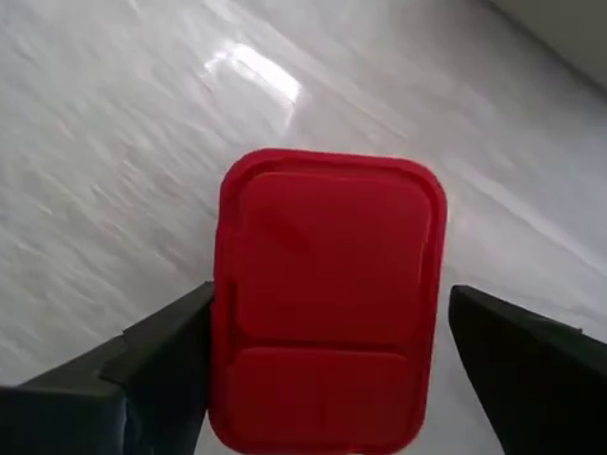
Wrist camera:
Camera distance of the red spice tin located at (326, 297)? 8.0 cm.
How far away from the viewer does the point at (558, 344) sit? 7.1 cm.
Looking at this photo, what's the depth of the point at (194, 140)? 15.5 cm.
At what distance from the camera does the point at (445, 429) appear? 16.8 cm.
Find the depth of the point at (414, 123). 15.9 cm.
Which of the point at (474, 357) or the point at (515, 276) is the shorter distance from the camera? The point at (474, 357).
